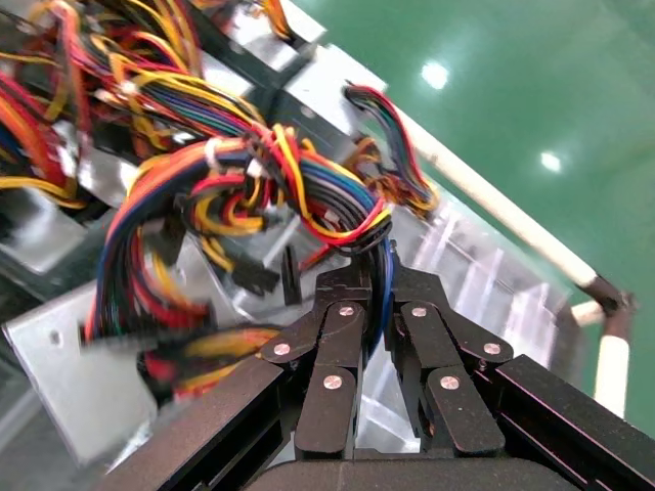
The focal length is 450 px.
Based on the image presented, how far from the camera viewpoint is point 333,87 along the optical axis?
14.56 inches

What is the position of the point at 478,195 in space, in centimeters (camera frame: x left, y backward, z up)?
(-17.6, -51.3, 5.8)

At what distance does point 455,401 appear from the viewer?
0.272ft

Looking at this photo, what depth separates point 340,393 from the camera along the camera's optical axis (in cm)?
8.7

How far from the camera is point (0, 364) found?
0.241m

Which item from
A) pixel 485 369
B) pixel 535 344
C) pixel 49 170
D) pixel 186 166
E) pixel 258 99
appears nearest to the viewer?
pixel 485 369

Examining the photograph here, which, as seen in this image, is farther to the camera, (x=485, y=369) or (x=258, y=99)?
(x=258, y=99)

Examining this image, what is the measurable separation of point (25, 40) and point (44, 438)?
0.261 meters

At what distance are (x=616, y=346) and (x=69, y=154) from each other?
0.553 meters

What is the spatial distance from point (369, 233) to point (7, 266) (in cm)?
22.4

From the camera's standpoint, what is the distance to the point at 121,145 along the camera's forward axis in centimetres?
26.8

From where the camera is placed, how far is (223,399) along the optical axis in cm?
8.7

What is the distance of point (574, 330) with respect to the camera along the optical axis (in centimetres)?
56.1

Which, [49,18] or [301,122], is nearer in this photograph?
[49,18]

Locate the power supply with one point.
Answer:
(87, 384)

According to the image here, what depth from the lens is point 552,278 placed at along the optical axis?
543mm

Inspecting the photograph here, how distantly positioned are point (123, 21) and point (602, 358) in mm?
558

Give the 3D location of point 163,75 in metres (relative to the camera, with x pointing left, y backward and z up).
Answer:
(0.077, -0.213, 0.080)
